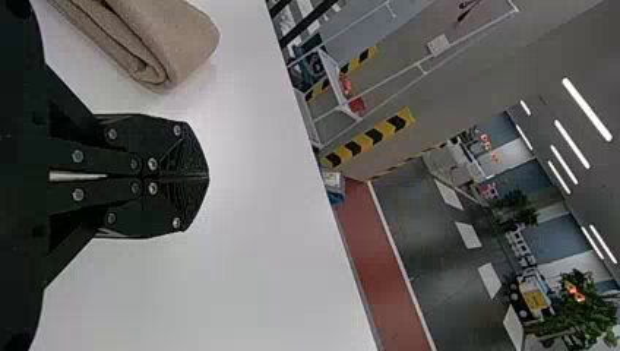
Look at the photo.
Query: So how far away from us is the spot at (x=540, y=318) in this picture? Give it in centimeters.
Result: 697.3 cm from the camera.
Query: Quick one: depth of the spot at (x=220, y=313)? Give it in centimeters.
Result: It's roughly 33.0 cm from the lens.
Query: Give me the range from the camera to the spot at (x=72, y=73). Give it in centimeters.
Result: 32.6 cm or so.
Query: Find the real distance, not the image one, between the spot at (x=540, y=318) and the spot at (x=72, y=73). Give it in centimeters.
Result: Estimated: 909.1 cm.
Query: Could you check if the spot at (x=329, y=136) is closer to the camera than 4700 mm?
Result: yes
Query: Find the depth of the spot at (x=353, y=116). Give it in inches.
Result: Depth: 89.1 in.
